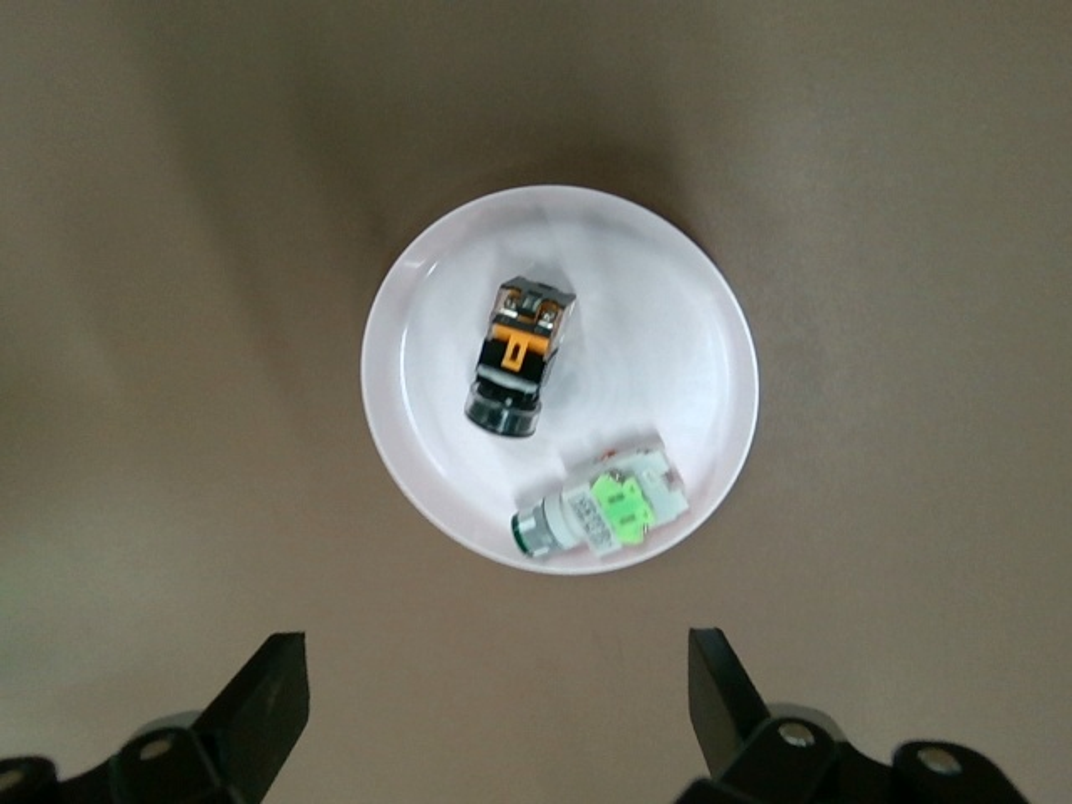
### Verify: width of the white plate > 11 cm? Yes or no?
Yes.

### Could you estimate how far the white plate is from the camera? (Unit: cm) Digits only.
29.1

